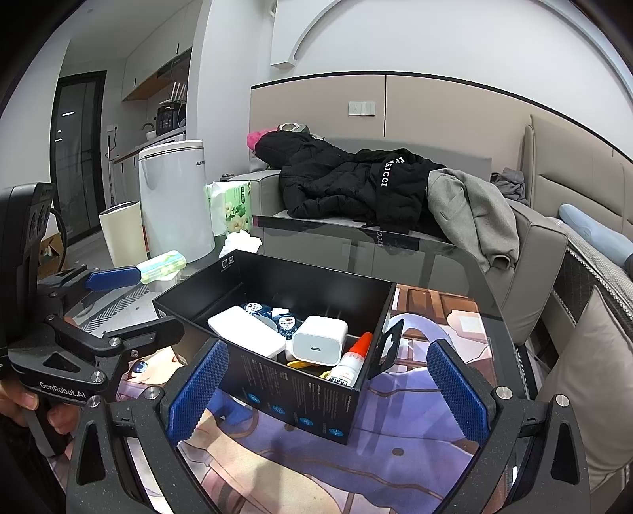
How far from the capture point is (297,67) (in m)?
1.269

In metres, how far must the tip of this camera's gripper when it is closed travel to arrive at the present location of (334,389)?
0.028

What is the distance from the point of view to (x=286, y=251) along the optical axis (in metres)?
0.451

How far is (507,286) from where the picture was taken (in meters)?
0.675

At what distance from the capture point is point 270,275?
0.810 ft

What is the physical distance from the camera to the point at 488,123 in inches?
38.17

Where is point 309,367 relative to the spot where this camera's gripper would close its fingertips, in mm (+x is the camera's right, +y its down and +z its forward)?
(-18, 47, 77)

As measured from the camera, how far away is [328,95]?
1.274 metres

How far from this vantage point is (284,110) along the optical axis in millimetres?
1416

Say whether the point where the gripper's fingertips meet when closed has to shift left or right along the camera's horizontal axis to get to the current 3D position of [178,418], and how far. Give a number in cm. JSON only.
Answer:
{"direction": "left", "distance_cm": 4.9}

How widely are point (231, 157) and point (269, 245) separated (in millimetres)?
1408

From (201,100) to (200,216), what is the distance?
1.297 meters

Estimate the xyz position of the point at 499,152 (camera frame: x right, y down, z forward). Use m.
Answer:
(1.001, -0.709, 1.019)

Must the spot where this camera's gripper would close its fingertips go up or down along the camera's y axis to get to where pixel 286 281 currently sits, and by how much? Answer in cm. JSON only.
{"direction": "up", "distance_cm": 3.0}

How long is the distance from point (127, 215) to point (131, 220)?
14 mm

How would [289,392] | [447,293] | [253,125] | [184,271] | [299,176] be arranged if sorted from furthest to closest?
[253,125], [299,176], [184,271], [447,293], [289,392]

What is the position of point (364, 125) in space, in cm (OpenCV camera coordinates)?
(22.9, -92.9, 129.3)

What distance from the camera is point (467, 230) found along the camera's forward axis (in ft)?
2.342

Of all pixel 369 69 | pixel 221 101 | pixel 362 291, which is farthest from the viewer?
pixel 221 101

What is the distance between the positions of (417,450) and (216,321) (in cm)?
21.0

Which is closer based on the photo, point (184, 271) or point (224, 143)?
point (184, 271)

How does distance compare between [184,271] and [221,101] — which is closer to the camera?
[184,271]

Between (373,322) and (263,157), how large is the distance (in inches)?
45.88

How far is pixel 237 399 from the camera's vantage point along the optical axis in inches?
6.72

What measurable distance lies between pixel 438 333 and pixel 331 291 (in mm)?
136

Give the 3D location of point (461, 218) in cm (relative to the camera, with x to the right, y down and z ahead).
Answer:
(45.4, -18.9, 72.1)

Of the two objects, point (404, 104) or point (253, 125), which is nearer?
point (404, 104)
